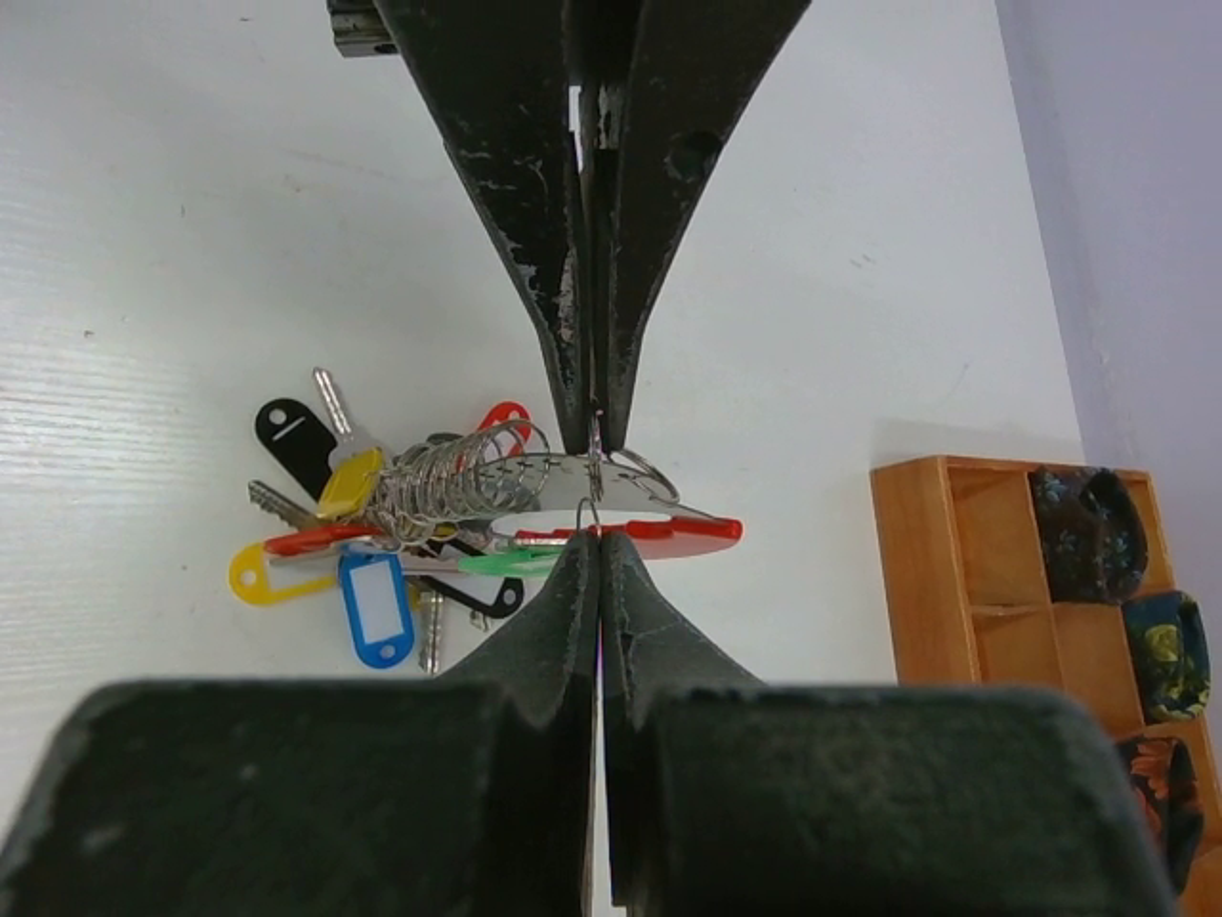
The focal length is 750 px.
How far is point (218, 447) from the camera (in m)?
0.27
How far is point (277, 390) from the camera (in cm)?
28.0
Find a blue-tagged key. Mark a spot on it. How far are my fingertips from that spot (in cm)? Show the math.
Where the fingertips would meet: at (601, 545), depth ~ 14.9 cm
Blue-tagged key: at (371, 577), depth ~ 27.6 cm
Forward = object depth - fingertip depth = 27.6 - 14.9 = 12.7 cm
Right of the fingertips ~ -8.7 cm
Down from the fingertips ~ 2.6 cm
Total distance = sqrt(forward**2 + right**2 + down**2) = sqrt(12.7**2 + (-8.7)**2 + 2.6**2) = 15.6 cm
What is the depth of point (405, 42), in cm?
8.2
